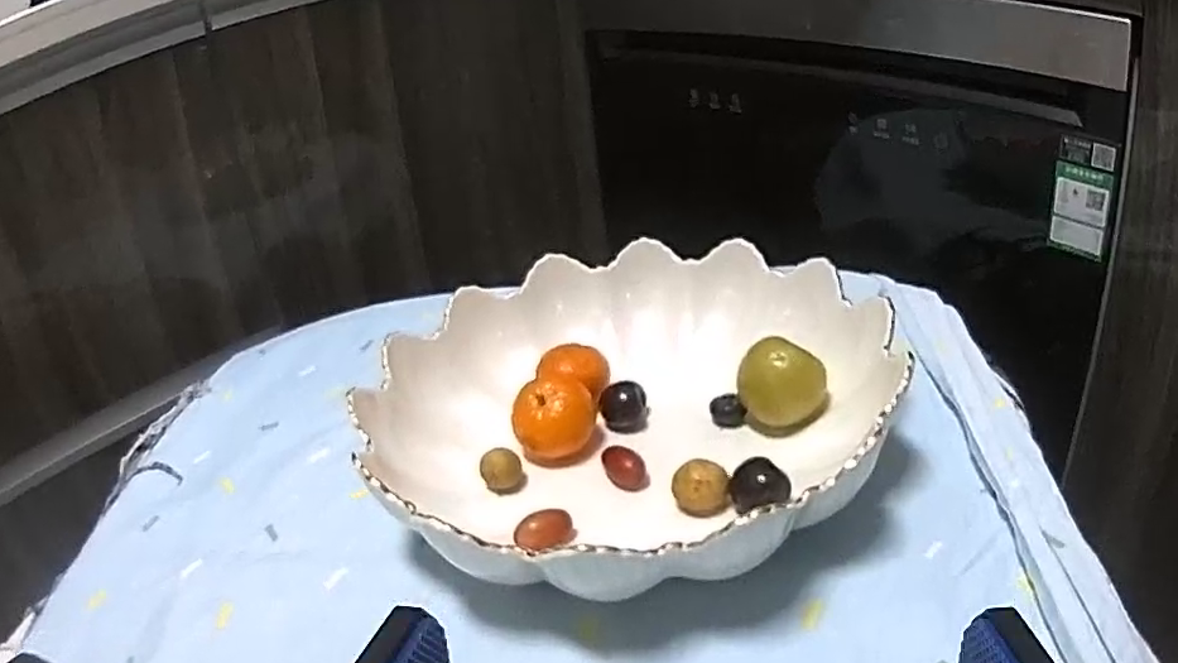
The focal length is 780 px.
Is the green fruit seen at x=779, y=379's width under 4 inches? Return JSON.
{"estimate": true}
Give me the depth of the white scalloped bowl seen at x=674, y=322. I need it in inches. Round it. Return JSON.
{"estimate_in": 19}
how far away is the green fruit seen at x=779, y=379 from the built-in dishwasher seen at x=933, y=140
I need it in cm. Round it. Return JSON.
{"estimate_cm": 28}
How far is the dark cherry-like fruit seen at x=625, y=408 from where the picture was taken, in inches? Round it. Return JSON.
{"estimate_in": 17}
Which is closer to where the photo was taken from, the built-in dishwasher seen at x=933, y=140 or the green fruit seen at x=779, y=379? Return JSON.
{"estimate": "green fruit"}
